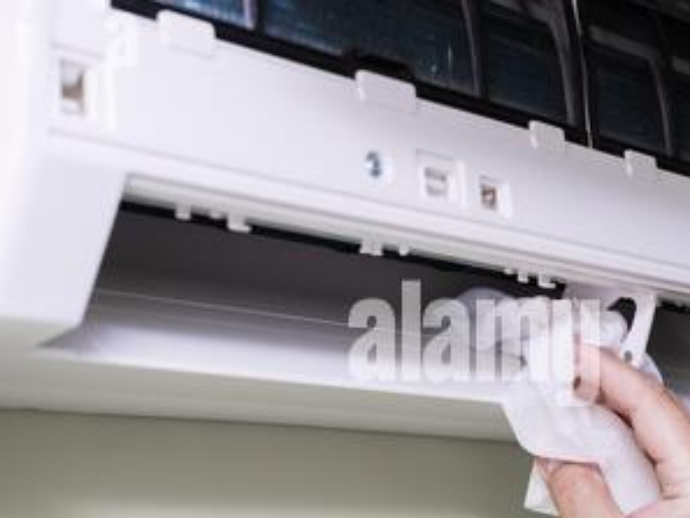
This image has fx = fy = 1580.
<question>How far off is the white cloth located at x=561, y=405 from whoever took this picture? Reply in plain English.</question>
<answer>It's about 89.1 cm away.</answer>
